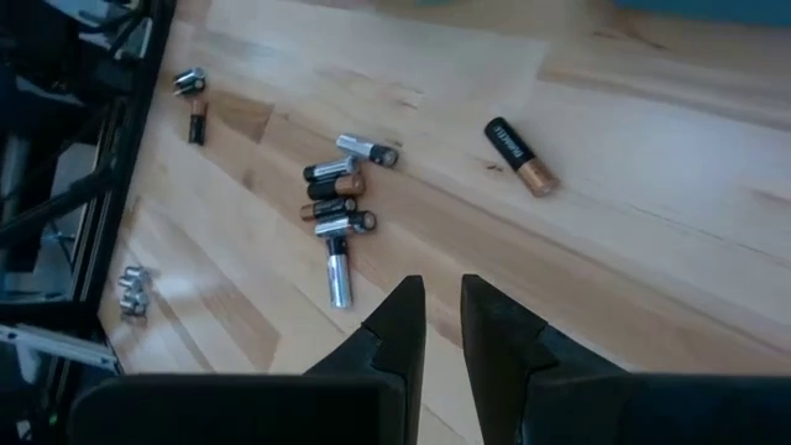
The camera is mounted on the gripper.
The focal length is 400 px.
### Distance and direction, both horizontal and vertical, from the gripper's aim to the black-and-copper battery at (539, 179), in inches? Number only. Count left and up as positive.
(-2.3, 0.3)

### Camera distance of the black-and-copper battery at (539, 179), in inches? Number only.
7.9

